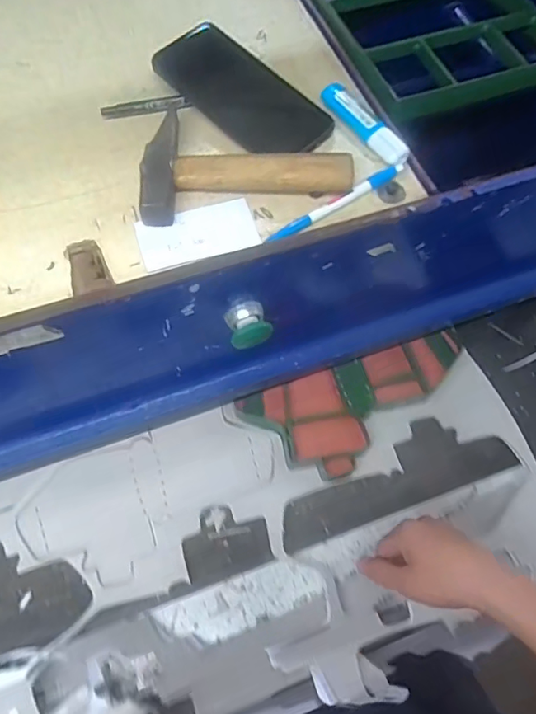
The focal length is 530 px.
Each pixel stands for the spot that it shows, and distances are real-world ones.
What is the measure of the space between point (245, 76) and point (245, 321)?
0.22 meters

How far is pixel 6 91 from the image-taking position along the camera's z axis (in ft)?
1.55

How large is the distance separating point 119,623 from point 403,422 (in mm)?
393

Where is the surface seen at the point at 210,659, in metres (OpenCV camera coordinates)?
(-0.059, 0.311, 0.539)

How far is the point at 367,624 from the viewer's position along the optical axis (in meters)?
0.56

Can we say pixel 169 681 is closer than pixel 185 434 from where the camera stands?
Yes

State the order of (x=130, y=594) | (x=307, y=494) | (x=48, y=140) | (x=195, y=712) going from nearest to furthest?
1. (x=48, y=140)
2. (x=195, y=712)
3. (x=130, y=594)
4. (x=307, y=494)

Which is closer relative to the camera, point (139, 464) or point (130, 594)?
point (130, 594)

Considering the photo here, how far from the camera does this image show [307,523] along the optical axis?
61.3 cm

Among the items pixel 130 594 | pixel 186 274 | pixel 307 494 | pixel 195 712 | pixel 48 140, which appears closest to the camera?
pixel 186 274

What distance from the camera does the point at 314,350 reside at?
0.58m

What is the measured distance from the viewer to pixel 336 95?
1.545 ft

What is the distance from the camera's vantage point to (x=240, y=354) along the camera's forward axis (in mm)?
543

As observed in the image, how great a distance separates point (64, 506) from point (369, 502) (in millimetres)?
353

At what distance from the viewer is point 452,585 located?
1.477 ft

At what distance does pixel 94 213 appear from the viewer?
0.42 meters

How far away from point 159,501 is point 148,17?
51.4 cm

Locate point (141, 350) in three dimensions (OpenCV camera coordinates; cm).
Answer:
(-11.1, -0.5, 45.9)

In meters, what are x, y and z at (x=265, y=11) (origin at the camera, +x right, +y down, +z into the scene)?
(-0.002, -0.352, 0.535)

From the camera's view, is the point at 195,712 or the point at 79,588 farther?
the point at 79,588

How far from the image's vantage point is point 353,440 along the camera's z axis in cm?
63.3

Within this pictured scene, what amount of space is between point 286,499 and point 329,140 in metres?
0.39

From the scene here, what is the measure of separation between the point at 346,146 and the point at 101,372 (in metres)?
0.30
